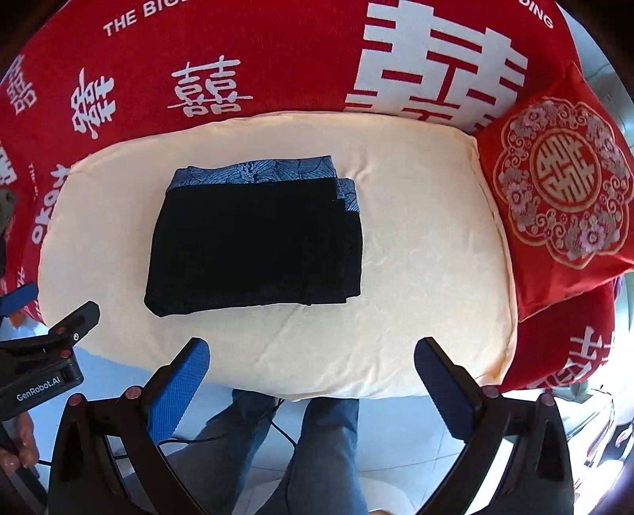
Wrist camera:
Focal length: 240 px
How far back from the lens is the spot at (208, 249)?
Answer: 0.297 m
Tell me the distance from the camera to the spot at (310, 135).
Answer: 0.425 m
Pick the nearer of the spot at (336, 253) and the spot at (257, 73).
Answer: the spot at (336, 253)
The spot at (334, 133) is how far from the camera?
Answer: 0.423 m
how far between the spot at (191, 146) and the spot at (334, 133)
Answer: 0.308 m
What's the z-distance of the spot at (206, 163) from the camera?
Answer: 0.425 m
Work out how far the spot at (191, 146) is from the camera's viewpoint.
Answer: 0.441 m
